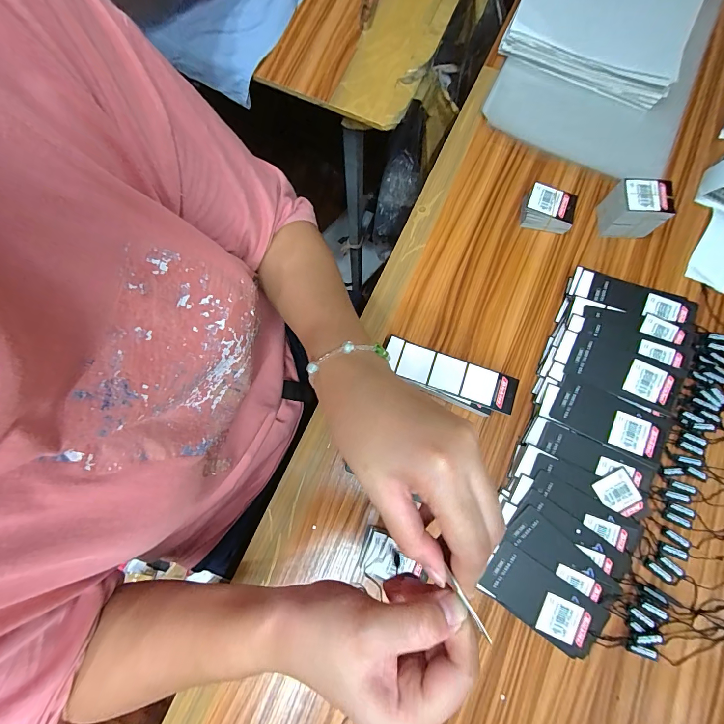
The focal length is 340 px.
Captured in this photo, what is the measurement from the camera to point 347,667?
0.162 meters

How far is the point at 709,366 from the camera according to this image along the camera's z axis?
0.367 m

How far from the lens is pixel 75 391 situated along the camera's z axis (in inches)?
6.86

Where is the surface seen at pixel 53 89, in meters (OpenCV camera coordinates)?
(-0.127, -0.113, 0.142)

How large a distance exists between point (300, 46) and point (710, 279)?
0.571 metres

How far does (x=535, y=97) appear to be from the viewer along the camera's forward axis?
1.535 ft

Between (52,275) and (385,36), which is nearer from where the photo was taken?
(52,275)

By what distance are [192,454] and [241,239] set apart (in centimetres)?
16.9

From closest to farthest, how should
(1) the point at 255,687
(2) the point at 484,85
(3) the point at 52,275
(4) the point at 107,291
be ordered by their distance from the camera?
(3) the point at 52,275
(4) the point at 107,291
(1) the point at 255,687
(2) the point at 484,85

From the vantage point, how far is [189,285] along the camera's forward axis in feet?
0.735

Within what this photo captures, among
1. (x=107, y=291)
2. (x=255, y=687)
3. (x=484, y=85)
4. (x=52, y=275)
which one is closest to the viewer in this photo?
(x=52, y=275)

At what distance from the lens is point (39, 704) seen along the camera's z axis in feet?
0.692

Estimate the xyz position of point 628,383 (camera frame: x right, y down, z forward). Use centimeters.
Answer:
(26.9, 2.2, 34.6)

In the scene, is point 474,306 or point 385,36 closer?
point 474,306

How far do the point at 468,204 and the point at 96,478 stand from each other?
1.414 ft

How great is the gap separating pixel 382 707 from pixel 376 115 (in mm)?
537

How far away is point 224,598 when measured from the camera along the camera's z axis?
0.233 metres

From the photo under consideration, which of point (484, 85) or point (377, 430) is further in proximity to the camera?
point (484, 85)

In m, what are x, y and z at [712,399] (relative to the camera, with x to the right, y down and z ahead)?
(0.367, 0.039, 0.358)

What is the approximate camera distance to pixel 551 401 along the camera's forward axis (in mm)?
349

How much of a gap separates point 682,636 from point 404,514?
359 millimetres

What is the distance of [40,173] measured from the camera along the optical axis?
0.147 m

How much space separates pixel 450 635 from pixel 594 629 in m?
0.246
